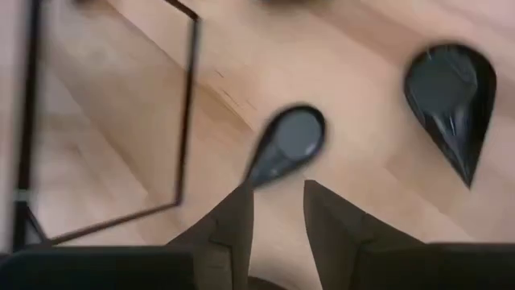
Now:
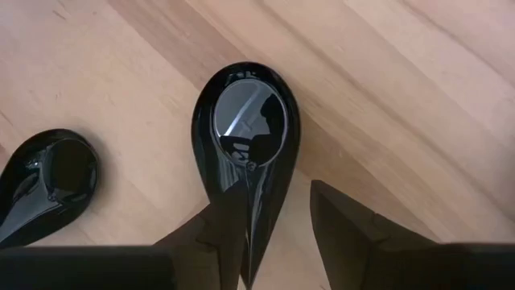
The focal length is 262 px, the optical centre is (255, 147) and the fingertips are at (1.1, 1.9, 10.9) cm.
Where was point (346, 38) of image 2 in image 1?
out of view
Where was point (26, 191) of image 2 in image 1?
[271, 153]
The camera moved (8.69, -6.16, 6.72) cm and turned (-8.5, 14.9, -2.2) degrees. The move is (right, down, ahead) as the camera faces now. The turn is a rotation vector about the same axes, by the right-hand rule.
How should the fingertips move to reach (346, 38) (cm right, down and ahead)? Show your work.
Match in image 1: out of view, so can't triangulate
Depth by eye ≈ 11.8 cm
Right of the camera = (x - centre x) · depth / focal length = (346 - 255) · 11.8 / 262 = 4.1 cm
Down from the camera = (y - centre y) · depth / focal length = (38 - 147) · 11.8 / 262 = -4.9 cm
Offset = (right, down, depth) - fingertips = (4.1, -4.9, 11.8) - (1.1, 1.9, 10.9) = (3.0, -6.8, 0.9) cm
Between the fingers? no
